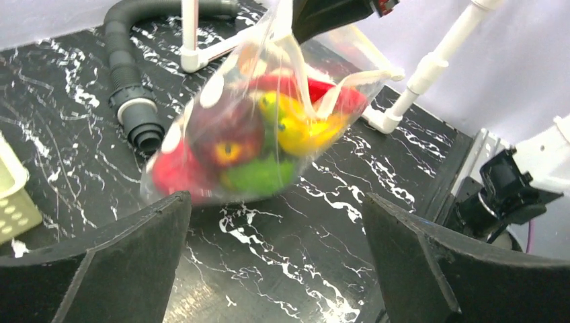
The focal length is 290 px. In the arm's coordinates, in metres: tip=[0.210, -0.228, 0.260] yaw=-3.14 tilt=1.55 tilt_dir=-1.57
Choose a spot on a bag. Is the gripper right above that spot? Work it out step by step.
Bag: at (273, 108)
Going straight down, the gripper lands at: (224, 307)
Offset right in the image ≈ 0.004 m
Offset up in the image ≈ 0.096 m
Image right, in the arm's axes = (cos(yaw), sin(yaw)) = (cos(-3.14), sin(-3.14)) = (-1.000, -0.002)
Image up, in the arm's axes = (-sin(yaw), cos(yaw)) = (0.002, -1.000)
Move = offset right × image right + offset up × image up = 0.004 × (-1.000, -0.002) + 0.096 × (0.002, -1.000) = (-0.004, -0.096) m
Goal = tip + move = (0.210, -0.228) + (-0.004, -0.096) = (0.206, -0.324) m
Length of the move = √((-0.004)² + (-0.096)²) = 0.096 m
Lined up (within 0.02 m)? 0.096 ≥ 0.02, so no
